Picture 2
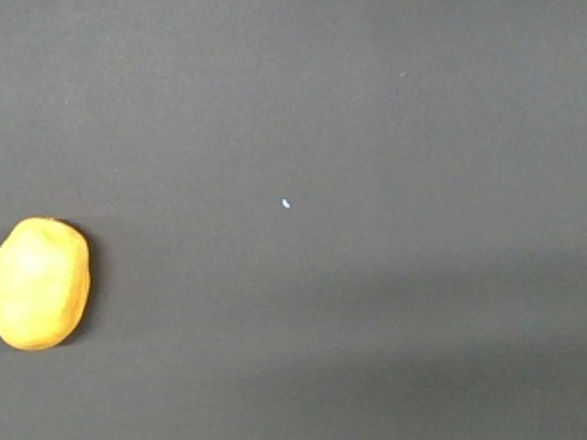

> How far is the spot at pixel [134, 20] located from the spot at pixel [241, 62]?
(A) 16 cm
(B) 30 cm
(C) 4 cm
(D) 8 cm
D
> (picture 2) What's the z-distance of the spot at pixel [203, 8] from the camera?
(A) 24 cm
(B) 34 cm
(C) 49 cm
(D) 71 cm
C
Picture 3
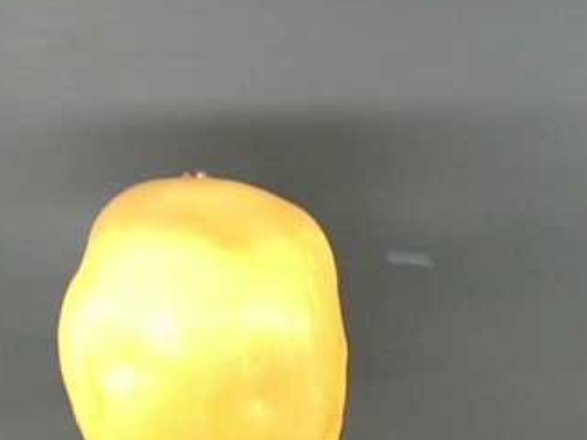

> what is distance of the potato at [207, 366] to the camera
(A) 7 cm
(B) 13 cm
B
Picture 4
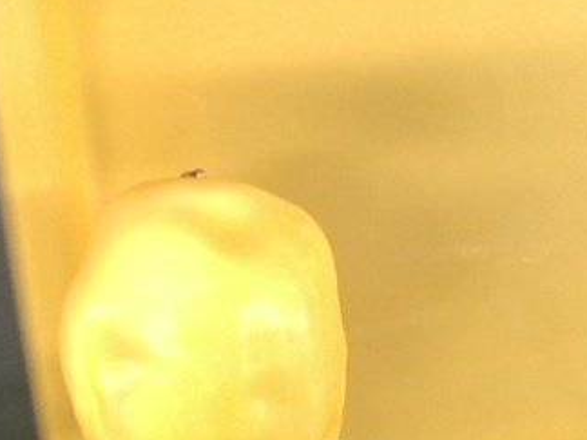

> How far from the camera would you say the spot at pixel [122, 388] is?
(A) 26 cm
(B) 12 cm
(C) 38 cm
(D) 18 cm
B
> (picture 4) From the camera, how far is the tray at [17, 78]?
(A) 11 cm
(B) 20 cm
B
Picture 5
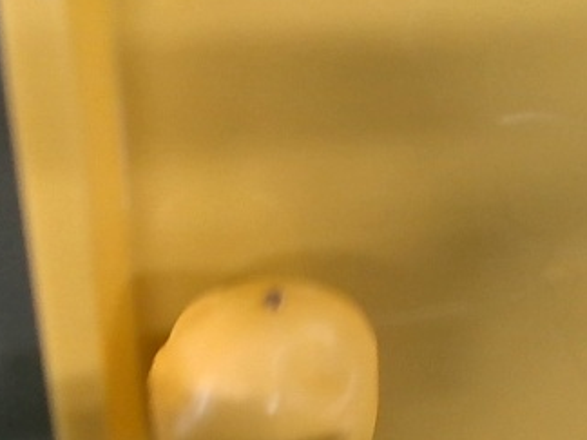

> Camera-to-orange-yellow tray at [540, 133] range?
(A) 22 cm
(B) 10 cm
A
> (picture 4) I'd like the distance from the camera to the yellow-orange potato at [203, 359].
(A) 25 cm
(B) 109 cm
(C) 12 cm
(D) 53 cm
C
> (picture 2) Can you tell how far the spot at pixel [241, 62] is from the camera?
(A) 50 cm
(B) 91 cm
A
